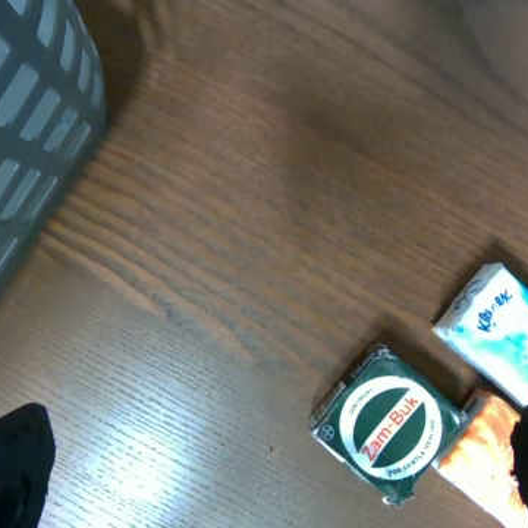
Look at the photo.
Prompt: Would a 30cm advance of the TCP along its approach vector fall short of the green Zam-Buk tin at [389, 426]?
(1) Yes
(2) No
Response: (2)

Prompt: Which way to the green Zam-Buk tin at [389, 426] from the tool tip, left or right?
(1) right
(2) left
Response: (1)

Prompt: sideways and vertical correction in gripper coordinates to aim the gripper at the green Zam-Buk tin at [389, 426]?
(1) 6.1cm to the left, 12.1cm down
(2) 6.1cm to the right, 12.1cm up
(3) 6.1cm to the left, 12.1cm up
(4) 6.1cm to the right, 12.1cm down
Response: (4)

